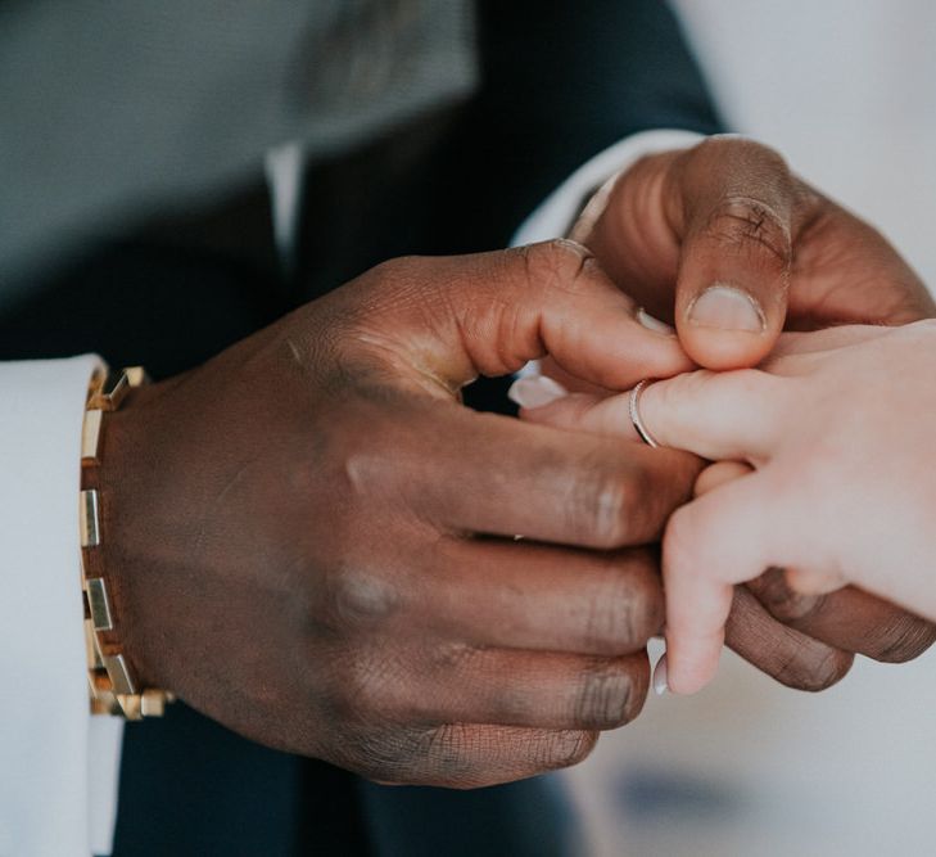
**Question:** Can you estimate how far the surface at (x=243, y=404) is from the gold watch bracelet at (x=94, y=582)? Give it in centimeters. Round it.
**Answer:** Around 5 cm.

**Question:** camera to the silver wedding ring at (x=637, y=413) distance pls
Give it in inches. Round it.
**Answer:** Roughly 13 in.

